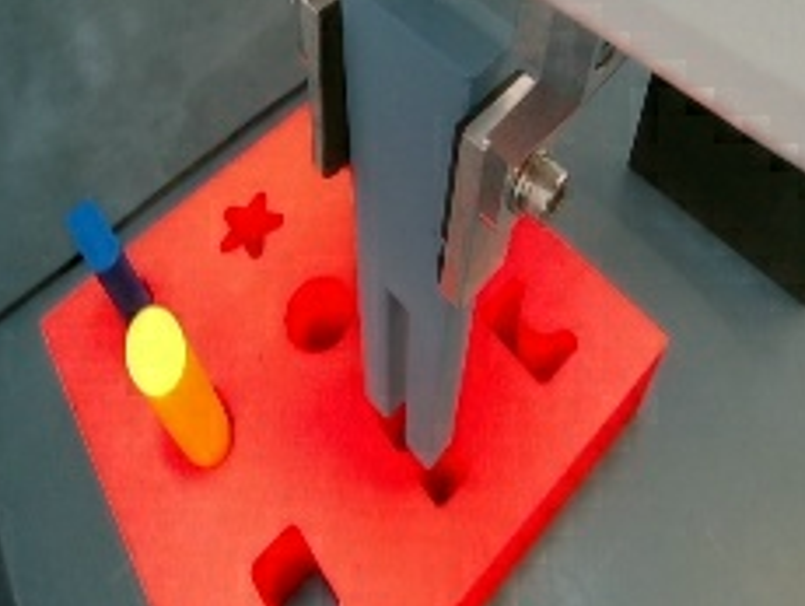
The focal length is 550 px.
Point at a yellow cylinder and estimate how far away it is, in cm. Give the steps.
Position in the image: (162, 362)
Edge pixels: (152, 401), (204, 372)
Apparent size = sqrt((204 - 152)^2 + (401 - 372)^2) = 60 px
True size ≈ 2.3 cm
Depth = focal length * true size / apparent size = 550 * 2.3 / 60 = 21.1 cm
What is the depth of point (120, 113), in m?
0.388
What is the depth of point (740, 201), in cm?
30.9
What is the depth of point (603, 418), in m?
0.236
